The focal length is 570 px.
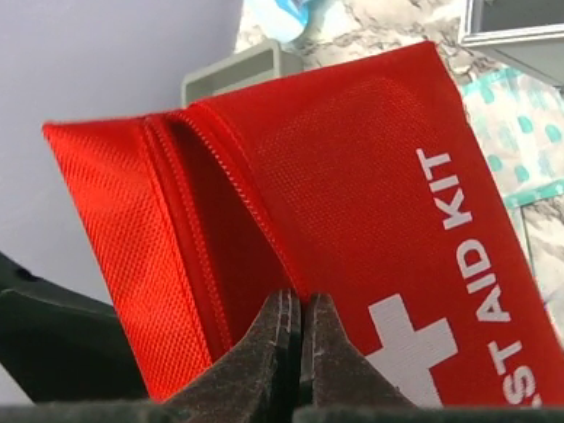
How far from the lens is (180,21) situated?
1.901 feet

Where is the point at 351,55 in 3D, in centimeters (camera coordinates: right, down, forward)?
(5.6, -12.4, 45.9)

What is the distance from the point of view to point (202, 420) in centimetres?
7.0

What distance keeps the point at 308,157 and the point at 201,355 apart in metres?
0.057

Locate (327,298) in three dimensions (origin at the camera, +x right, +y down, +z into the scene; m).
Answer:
(0.011, 0.021, 0.134)

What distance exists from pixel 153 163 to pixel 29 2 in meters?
0.427

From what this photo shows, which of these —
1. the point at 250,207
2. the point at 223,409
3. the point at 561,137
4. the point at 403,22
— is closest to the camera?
the point at 223,409

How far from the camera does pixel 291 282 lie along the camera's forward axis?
146 millimetres

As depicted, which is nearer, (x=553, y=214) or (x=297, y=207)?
(x=297, y=207)

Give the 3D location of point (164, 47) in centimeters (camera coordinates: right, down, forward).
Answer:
(-11.4, -16.1, 57.6)

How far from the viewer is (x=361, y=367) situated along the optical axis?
91 mm

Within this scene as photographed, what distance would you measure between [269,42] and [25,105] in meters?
0.217

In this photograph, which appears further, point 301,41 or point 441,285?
point 301,41

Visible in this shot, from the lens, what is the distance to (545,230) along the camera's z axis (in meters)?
0.337

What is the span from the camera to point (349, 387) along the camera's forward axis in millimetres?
82

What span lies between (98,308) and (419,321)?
0.389 ft

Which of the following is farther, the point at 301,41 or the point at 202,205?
the point at 301,41

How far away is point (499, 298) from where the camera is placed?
0.166 m

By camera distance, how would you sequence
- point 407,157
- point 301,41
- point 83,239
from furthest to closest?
1. point 83,239
2. point 301,41
3. point 407,157

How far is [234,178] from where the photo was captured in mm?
139

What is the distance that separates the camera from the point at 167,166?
0.139 meters

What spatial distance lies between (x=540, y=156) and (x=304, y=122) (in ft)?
0.790

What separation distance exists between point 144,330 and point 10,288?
85mm
